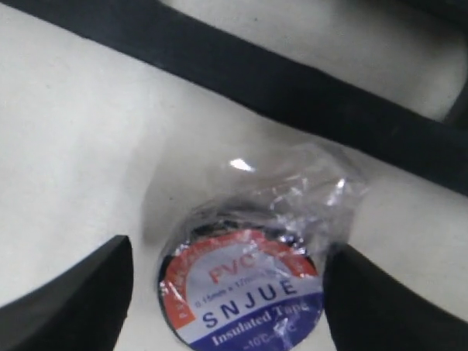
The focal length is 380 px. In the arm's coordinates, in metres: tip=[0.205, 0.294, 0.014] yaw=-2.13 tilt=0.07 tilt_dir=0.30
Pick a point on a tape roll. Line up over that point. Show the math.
Tape roll: at (243, 297)
Where the gripper would land: (224, 278)
Gap right in the image ≈ 0.006 m
Gap up in the image ≈ -0.007 m
Image right, in the arm's axes = (cos(yaw), sin(yaw)) = (cos(-2.13), sin(-2.13)) = (-0.531, -0.848)
Image up, in the arm's axes = (-sin(yaw), cos(yaw)) = (0.848, -0.531)
Move = gap right × image right + gap up × image up = 0.006 × (-0.531, -0.848) + (-0.007) × (0.848, -0.531) = (-0.009, -0.001) m
Target = tip + move = (0.205, 0.294) + (-0.009, -0.001) = (0.196, 0.293) m
Distance to move = √((-0.009)² + (-0.001)²) = 0.009 m
Lined up before the move (within 0.02 m)? 0.009 < 0.02, so yes
